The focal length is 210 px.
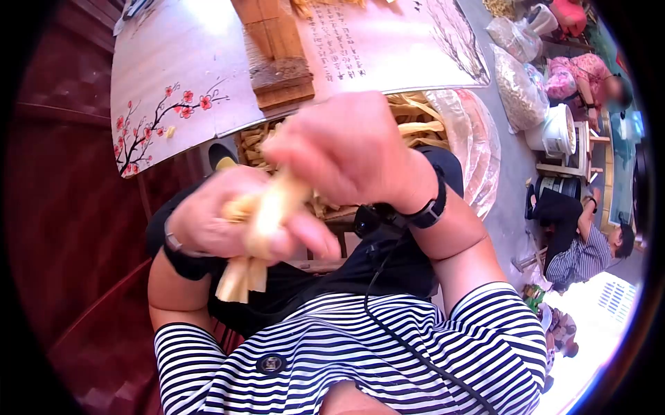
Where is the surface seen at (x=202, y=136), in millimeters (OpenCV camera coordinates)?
(-140, -64, 206)

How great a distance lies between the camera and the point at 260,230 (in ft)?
0.379

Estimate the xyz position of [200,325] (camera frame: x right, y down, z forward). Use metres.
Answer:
(-0.169, 0.179, 0.208)

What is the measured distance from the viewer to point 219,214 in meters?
0.119

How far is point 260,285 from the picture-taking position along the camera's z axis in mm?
144

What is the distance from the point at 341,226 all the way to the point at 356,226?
0.107 feet

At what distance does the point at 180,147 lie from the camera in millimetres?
204

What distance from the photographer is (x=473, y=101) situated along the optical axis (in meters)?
0.370

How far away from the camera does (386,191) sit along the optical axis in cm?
13.6

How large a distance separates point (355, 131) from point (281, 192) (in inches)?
2.16

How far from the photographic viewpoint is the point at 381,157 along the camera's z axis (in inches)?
4.56

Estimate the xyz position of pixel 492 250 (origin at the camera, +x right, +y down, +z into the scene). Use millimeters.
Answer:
(231, 81, 220)

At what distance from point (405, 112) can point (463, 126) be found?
124 mm

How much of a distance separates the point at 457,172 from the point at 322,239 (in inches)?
11.33

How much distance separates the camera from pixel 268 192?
123 millimetres

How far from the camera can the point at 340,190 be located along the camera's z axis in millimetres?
130
